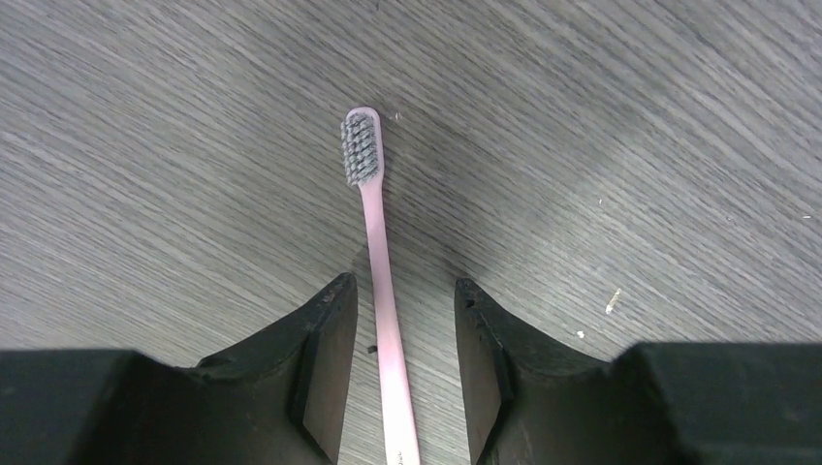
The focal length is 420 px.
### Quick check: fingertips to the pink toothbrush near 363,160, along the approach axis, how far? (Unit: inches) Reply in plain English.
Counting only the direction the gripper points, the pink toothbrush near 363,160 is ahead of the jaw tips by 0.7 inches.

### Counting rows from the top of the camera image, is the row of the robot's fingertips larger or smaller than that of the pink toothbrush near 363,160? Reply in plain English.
The row number is larger for the robot's fingertips.

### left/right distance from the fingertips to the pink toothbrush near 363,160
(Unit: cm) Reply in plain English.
The horizontal offset in the image from the tool tip to the pink toothbrush near 363,160 is 1.2 centimetres left.

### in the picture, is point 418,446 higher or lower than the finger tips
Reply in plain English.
In the picture, point 418,446 appears lower than the finger tips.

